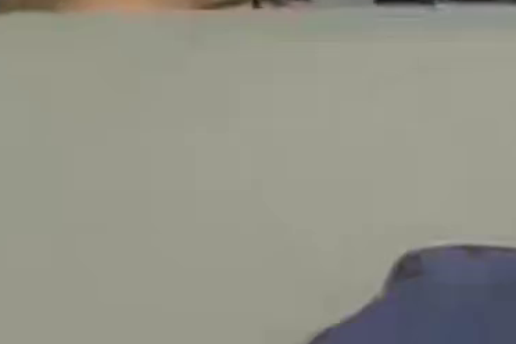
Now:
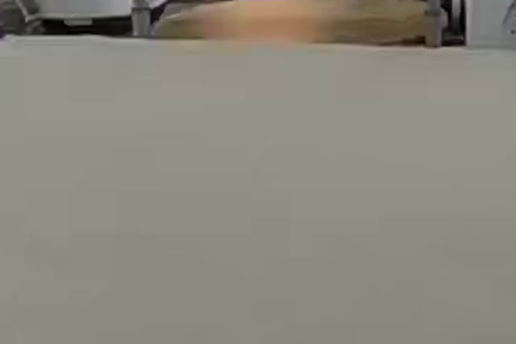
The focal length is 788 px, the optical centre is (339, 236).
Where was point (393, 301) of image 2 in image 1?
out of view
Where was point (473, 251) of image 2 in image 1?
[223, 268]
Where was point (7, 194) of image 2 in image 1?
out of view
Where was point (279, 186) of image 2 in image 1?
[17, 192]
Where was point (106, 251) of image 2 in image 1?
out of view
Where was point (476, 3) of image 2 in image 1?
out of view
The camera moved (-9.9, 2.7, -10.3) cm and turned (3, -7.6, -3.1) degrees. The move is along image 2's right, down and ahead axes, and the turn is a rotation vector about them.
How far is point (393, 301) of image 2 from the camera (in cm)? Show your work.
Same point in image 1: out of view, so can't triangulate
Depth by eye ≈ 47.9 cm
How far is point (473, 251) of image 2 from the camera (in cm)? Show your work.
Same point in image 1: (223, 268)
Lens distortion: small
With the camera's turn undone = (223, 268) rotated by (-3, 7.6, 3.1) degrees = (325, 305)
Shift in x = 325 − 473 = -148 px
Pixels from centre = 325 − 339 = -14 px
Depth = (focal length × move right − pixels from centre × move ahead) ÷ shift = (788 × (-9.9) − (-14) × (-10.3)) ÷ (-148) = (-7801.2 − 144.2) ÷ (-148) = -7945.4 ÷ (-148) = 53.7 cm
